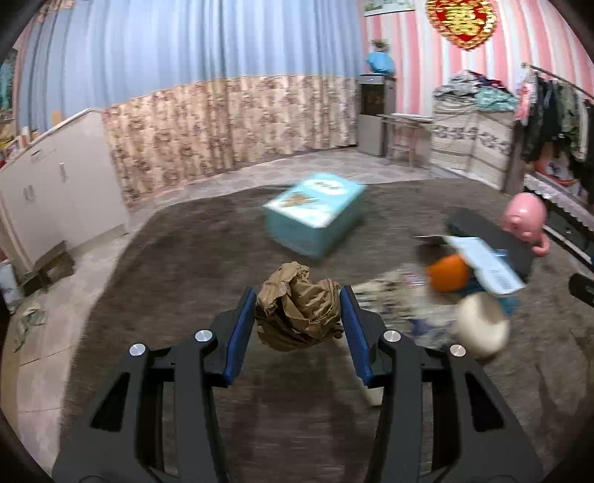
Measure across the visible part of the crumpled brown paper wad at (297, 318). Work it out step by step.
True size ≈ 4.6 cm
Endpoints: (292, 261), (301, 349)
Apparent size = √((301 - 292)² + (349 - 261)²) = 88 px
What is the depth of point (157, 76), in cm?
134.3
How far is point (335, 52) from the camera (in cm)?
204.0
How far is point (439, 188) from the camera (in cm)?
36.4
